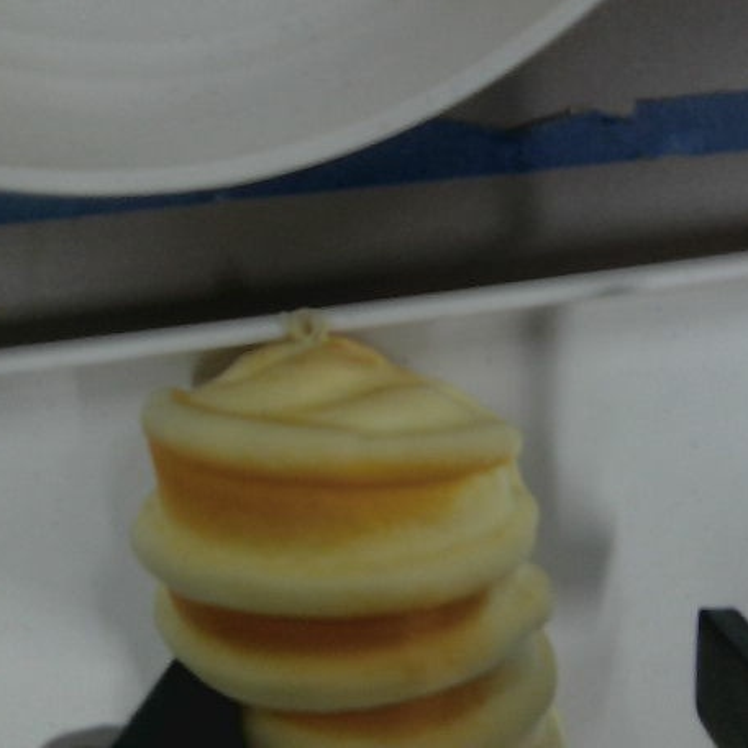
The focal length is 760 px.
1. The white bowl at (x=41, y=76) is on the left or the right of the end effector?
left
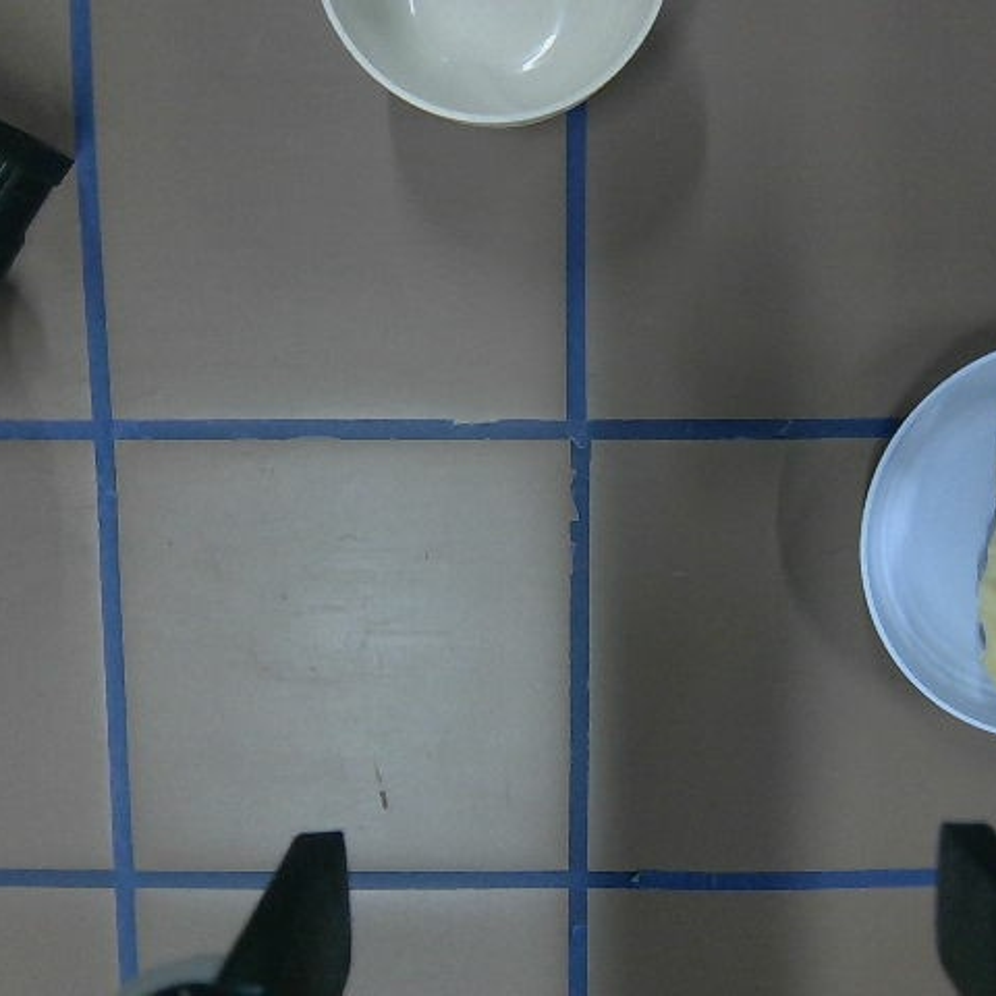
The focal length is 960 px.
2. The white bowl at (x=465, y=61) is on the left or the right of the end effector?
left
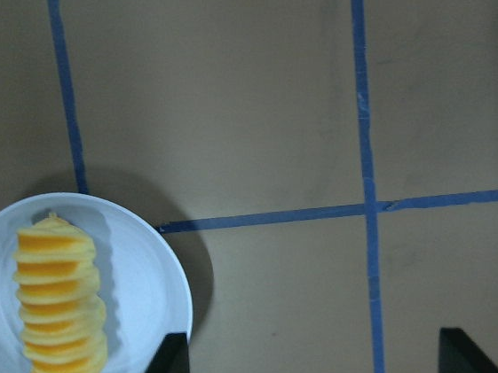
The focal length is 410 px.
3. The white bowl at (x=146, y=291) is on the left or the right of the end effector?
left
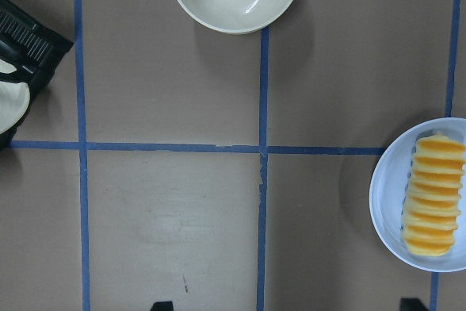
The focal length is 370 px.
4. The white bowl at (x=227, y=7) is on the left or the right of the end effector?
left
